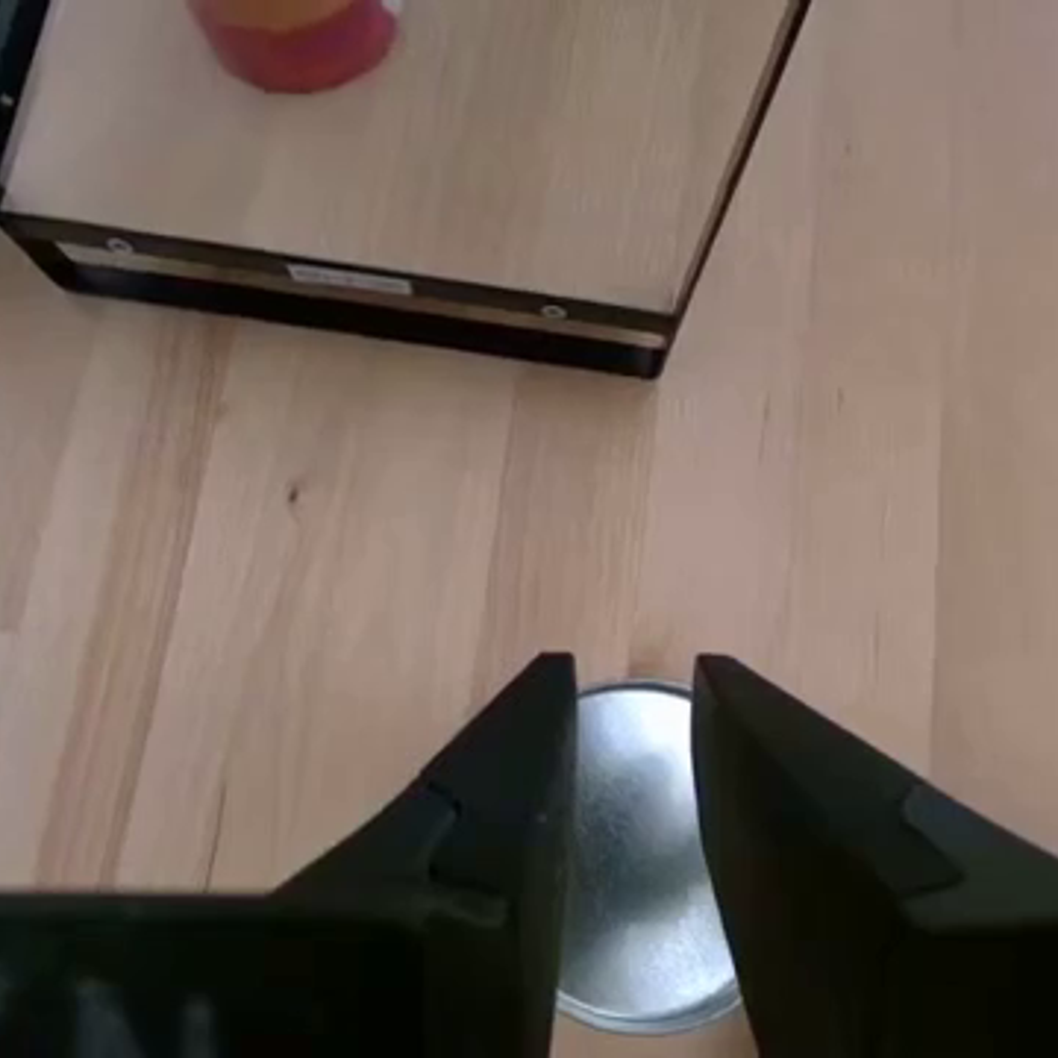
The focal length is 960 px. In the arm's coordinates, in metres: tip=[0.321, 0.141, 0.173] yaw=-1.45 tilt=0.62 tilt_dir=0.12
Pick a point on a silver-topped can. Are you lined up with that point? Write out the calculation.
Silver-topped can: at (636, 927)
Spot straight below the gripper: (578, 748)
Error right in the image ≈ 0.008 m
Error up in the image ≈ -0.038 m
Image right, in the arm's axes = (cos(yaw), sin(yaw)) = (cos(-1.45), sin(-1.45)) = (0.121, -0.993)
Image up, in the arm's axes = (-sin(yaw), cos(yaw)) = (0.993, 0.121)
Move = error right × image right + error up × image up = 0.008 × (0.121, -0.993) + (-0.038) × (0.993, 0.121) = (-0.037, -0.013) m
New position = tip + move = (0.321, 0.141) + (-0.037, -0.013) = (0.284, 0.128) m
Distance to move = √((-0.037)² + (-0.013)²) = 0.039 m
Lined up (within 0.02 m)? 0.039 ≥ 0.02, so no
